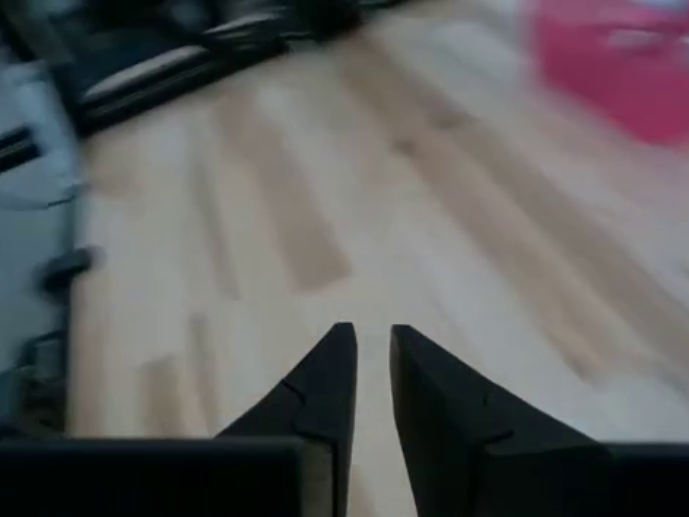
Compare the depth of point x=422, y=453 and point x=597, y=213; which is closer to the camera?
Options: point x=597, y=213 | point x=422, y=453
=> point x=422, y=453
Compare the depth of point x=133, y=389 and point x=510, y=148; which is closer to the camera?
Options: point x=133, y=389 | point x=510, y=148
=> point x=133, y=389
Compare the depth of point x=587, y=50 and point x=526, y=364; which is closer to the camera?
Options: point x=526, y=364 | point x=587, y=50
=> point x=526, y=364
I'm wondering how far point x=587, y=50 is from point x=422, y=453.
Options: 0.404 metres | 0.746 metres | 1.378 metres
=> 0.404 metres
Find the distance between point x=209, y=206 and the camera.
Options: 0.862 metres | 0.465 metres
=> 0.465 metres
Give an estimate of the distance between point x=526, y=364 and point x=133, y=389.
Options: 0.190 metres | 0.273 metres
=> 0.273 metres
